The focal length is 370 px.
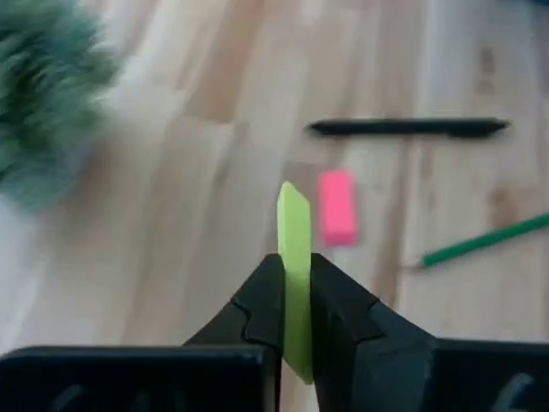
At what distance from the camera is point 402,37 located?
31.2 cm

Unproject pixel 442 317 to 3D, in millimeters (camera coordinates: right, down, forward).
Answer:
(103, 69, 231)

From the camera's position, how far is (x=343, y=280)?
0.087m

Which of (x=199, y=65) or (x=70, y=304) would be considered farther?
(x=199, y=65)

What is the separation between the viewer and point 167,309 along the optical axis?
22.9 cm

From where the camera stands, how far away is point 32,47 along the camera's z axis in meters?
0.166

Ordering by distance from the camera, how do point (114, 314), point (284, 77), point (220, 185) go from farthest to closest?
point (284, 77), point (220, 185), point (114, 314)

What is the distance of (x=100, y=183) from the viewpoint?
258 millimetres

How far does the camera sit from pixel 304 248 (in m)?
0.098

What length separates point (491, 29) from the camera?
31.6 cm

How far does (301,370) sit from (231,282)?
0.501 feet

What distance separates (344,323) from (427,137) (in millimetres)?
243

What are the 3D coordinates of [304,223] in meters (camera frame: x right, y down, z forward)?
(0.008, 0.005, 0.100)

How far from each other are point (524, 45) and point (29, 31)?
35.4 cm

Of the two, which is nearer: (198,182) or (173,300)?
(173,300)

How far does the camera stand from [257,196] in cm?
25.7

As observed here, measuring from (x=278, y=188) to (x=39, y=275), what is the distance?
168mm
